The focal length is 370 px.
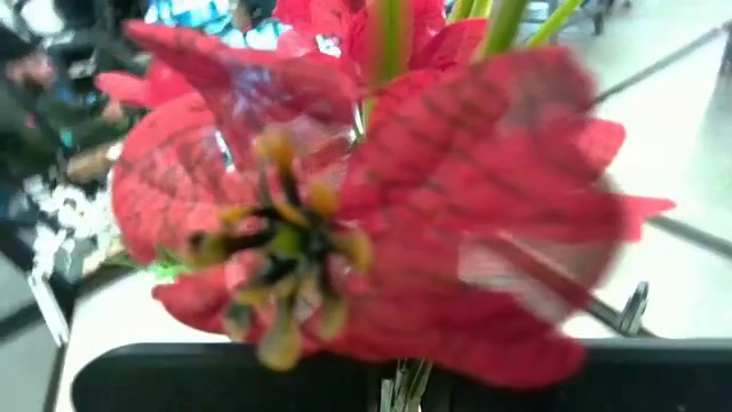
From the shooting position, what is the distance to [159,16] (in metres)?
0.500

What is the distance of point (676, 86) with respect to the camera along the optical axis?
2.232 meters

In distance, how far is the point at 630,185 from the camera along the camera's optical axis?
5.753ft

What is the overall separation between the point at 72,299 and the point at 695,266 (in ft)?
6.463

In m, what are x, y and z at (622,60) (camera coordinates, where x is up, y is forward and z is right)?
(1.006, 2.582, 1.809)

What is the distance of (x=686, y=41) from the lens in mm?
2544

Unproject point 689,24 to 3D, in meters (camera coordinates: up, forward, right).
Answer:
(1.317, 2.719, 2.389)

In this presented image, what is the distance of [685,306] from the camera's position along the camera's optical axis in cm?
129.5

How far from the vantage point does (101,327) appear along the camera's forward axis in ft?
2.334

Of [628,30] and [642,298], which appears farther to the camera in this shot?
[628,30]

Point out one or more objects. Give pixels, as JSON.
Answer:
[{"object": "green stalks", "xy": [400, 383]}]

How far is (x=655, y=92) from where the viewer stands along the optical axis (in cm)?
224.3

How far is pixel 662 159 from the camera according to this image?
1824 millimetres

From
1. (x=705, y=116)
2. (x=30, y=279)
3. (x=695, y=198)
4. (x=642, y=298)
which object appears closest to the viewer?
(x=642, y=298)

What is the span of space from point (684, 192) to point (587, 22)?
1.989 meters

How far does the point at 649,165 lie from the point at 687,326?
2.934 ft

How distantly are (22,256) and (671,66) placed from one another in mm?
3309
